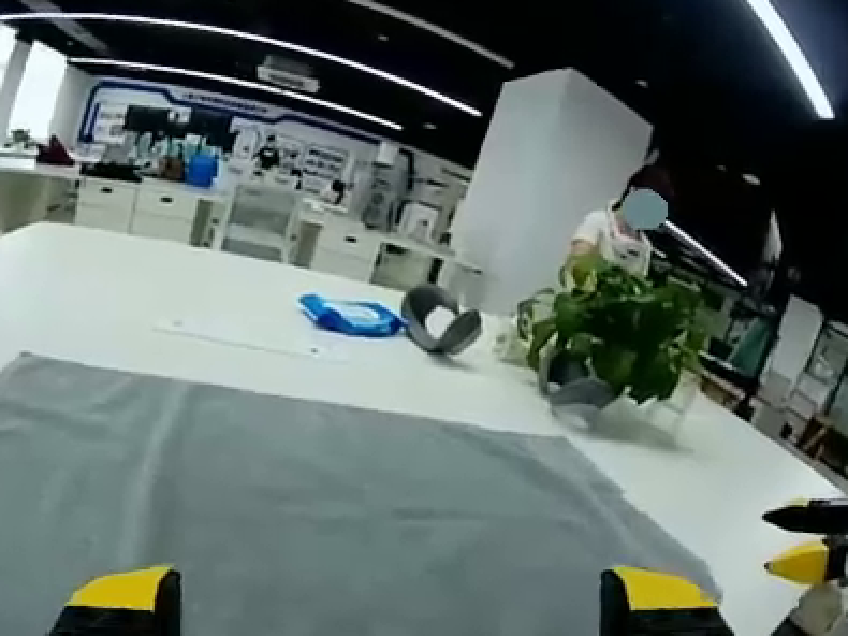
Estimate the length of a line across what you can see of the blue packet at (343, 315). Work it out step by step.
True size ≈ 18.1 cm
Opposite edges: (306, 311), (402, 323)
Size in pixels = √((402 − 306)² + (323 − 311)²) = 97 px
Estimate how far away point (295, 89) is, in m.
5.200
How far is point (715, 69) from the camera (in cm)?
222.3
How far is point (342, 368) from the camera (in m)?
0.614
